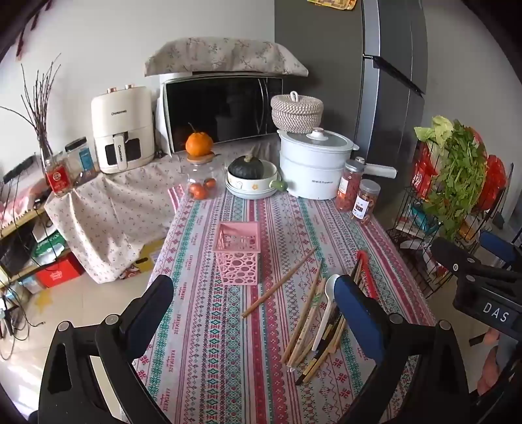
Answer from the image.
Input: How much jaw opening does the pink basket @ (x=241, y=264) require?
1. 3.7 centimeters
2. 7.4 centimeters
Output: 2.
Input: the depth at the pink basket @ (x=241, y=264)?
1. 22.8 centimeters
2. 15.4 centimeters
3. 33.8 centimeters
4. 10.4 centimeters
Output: 3.
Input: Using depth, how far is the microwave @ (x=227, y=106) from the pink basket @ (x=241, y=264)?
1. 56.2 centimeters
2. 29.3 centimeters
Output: 1.
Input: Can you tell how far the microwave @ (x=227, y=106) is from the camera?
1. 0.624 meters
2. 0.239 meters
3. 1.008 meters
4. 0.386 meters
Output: 1.
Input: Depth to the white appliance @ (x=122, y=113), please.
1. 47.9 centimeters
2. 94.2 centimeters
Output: 1.
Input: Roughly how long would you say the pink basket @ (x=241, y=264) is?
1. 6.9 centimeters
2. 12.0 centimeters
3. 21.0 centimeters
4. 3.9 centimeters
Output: 2.
